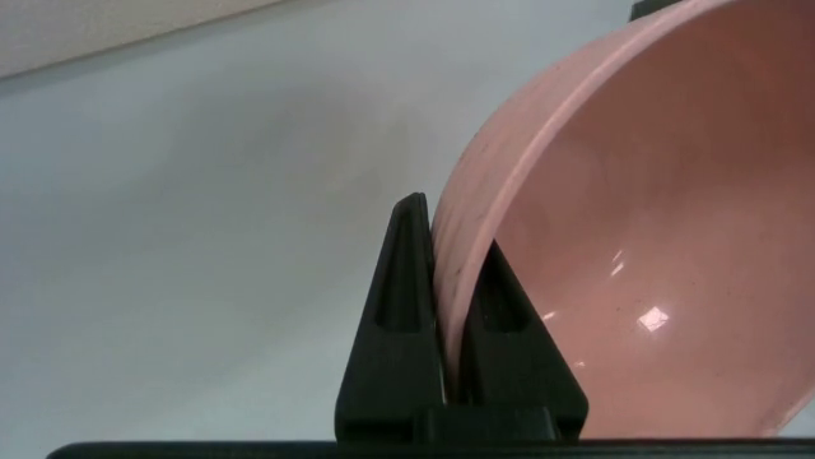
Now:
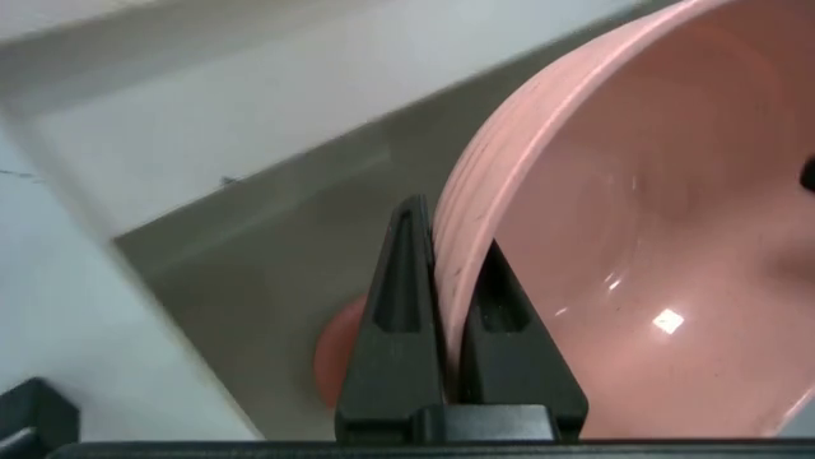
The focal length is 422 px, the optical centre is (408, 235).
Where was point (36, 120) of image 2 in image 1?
out of view
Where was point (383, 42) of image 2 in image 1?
out of view
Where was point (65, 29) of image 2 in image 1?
out of view
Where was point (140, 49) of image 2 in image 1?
out of view
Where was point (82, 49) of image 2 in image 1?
out of view
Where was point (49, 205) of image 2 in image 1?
out of view
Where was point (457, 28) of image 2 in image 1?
out of view
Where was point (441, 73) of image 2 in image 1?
out of view
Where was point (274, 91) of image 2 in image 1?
out of view
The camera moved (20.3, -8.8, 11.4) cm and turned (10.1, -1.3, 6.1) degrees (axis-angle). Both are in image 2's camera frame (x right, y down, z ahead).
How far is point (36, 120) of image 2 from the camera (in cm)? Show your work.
Match in image 1: out of view, so can't triangulate
Depth by eye ~ 11.1 cm
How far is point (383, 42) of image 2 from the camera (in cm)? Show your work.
Match in image 1: out of view, so can't triangulate
Depth by eye ~ 16.4 cm
